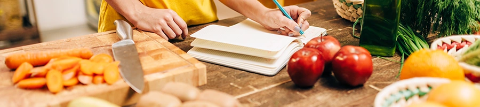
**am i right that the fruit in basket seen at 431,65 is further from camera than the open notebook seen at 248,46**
no

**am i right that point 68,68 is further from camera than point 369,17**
no

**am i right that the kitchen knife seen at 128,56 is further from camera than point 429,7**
no

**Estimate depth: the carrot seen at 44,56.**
About 95.6 centimetres from the camera.

